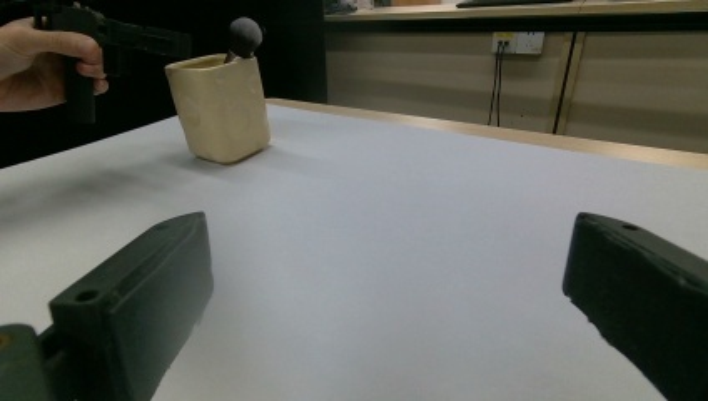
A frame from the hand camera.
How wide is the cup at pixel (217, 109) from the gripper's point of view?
Around 9.7 cm.
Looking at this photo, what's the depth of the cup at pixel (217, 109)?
Around 38.5 cm.
